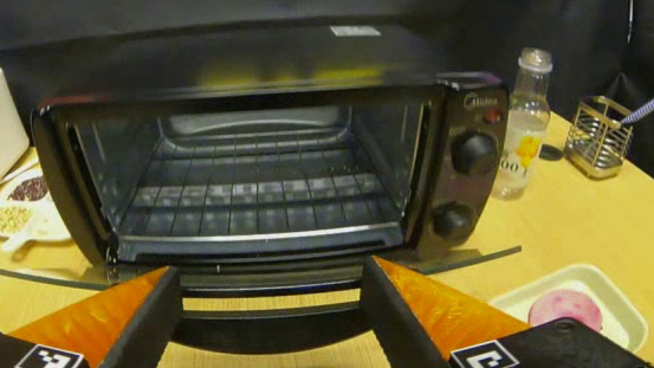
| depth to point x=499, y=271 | 32.4 cm |
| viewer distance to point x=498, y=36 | 63.0 cm |
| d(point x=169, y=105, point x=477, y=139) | 20.3 cm |
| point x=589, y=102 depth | 44.2 cm |
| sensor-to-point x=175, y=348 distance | 25.4 cm |
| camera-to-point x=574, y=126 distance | 46.0 cm |
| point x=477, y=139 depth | 24.6 cm |
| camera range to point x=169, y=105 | 20.3 cm |
